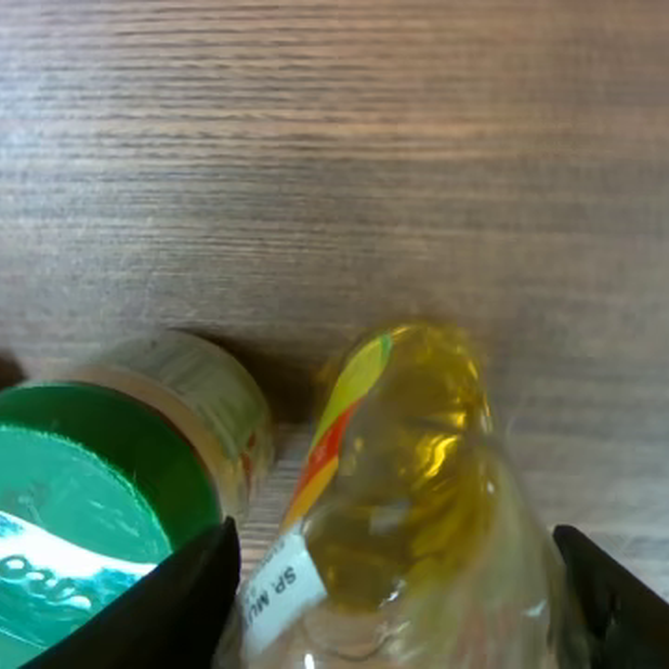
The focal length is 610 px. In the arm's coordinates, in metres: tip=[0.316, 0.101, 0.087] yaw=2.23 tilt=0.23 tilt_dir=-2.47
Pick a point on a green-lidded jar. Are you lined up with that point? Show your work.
Green-lidded jar: at (32, 508)
Going straight down, the gripper lands at: (394, 381)
Offset right in the image ≈ -0.068 m
Offset up in the image ≈ -0.002 m
Image right, in the arm's axes = (cos(yaw), sin(yaw)) = (cos(2.23), sin(2.23)) = (-0.612, 0.790)
Image up, in the arm's axes = (-sin(yaw), cos(yaw)) = (-0.790, -0.612)
Move = offset right * image right + offset up * image up = -0.068 * (-0.612, 0.790) + (-0.002) * (-0.790, -0.612) = (0.043, -0.052) m
New position = tip + move = (0.316, 0.101) + (0.043, -0.052) = (0.359, 0.049) m
Distance to move = sqrt(0.043^2 + (-0.052)^2) = 0.067 m
Lined up (within 0.02 m)? 0.067 >= 0.02, so no
